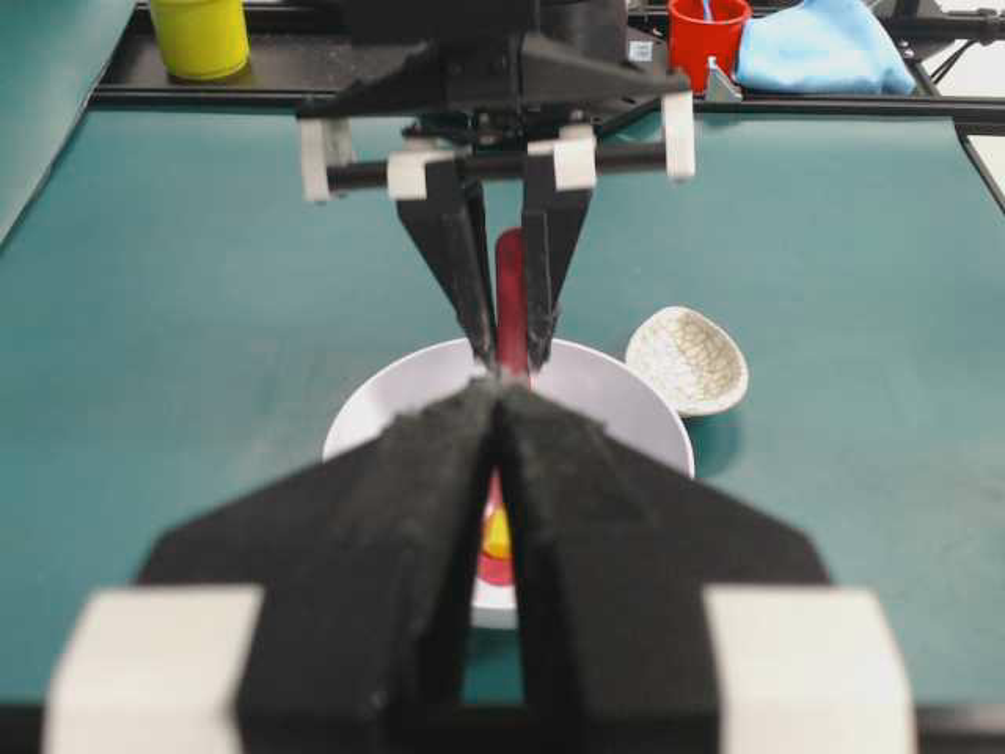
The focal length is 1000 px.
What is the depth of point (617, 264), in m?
0.566
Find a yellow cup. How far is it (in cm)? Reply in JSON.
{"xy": [198, 32], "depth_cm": 73.1}
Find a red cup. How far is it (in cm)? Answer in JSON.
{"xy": [707, 38], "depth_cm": 72.8}
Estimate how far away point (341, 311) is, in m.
0.534
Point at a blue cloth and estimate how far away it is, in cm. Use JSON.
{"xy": [825, 44], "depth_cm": 74.8}
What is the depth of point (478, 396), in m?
0.106
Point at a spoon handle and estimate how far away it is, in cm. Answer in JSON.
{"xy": [514, 289], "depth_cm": 32.3}
